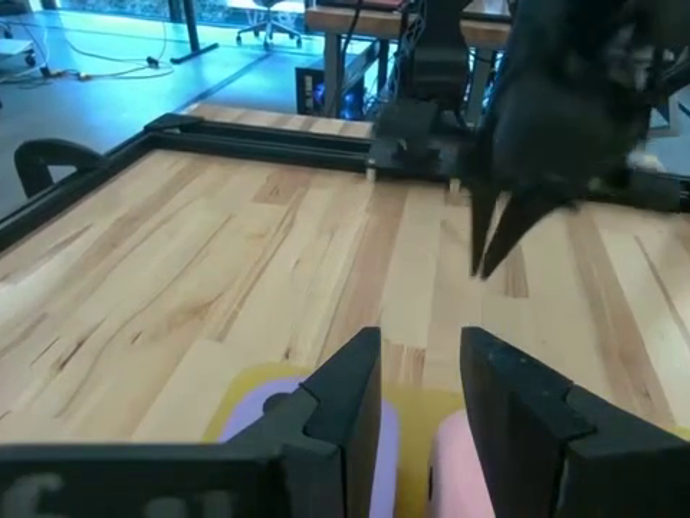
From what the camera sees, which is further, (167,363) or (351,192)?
(351,192)

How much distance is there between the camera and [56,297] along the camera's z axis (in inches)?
16.07

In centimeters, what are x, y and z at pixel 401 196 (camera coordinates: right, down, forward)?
(6.9, -7.5, 56.0)

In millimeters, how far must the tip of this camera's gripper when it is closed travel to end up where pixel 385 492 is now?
111

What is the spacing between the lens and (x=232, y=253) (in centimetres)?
46.2

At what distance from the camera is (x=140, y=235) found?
1.593 ft

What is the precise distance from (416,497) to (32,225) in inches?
18.10

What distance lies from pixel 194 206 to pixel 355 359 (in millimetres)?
488

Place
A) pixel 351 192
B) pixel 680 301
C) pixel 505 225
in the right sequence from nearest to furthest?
pixel 505 225
pixel 680 301
pixel 351 192

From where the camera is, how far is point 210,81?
3797mm

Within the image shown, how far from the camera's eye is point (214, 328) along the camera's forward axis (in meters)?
0.38

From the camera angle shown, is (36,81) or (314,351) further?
(36,81)

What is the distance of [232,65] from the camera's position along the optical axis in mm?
4206

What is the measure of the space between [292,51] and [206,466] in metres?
5.12

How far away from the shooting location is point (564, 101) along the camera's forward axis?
210 mm

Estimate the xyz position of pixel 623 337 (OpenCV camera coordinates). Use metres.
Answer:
(0.232, 0.065, 0.368)

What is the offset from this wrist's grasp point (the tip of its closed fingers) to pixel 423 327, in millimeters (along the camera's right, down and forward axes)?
(45, 36, 270)

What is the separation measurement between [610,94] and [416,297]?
0.24m

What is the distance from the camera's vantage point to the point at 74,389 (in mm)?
330

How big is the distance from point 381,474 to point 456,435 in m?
0.04

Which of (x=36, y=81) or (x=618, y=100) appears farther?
(x=36, y=81)

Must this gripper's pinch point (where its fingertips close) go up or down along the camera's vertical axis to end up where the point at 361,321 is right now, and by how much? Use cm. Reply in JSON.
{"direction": "down", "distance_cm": 3.2}

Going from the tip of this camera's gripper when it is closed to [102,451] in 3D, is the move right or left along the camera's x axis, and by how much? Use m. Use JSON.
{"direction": "left", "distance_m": 0.038}

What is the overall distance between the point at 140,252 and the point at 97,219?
3.43 inches

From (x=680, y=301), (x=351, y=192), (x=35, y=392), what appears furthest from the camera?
(x=351, y=192)

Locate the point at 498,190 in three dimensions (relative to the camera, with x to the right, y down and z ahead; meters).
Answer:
(0.091, -0.040, 0.270)

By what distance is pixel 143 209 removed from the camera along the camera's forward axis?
0.53m
